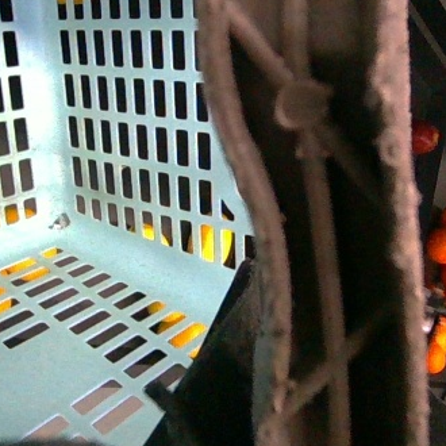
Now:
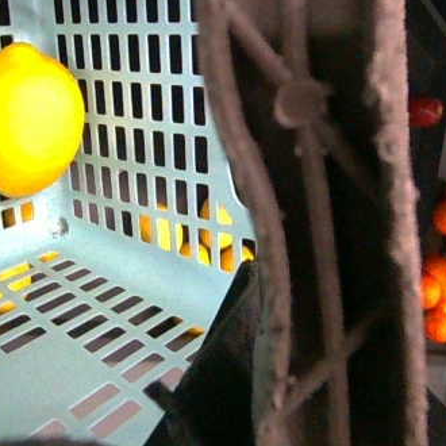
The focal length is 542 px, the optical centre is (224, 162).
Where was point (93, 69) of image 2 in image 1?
moved
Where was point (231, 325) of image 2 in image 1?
on the gripper
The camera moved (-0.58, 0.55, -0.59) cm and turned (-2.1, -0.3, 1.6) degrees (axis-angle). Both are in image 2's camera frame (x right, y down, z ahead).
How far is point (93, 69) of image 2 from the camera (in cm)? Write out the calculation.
Match in image 1: it moved, so can't triangulate
Estimated depth ≈ 31.0 cm
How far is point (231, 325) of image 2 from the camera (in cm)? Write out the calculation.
Match in image 1: it moves with the camera, so can't triangulate
Estimated depth ≈ 8.3 cm
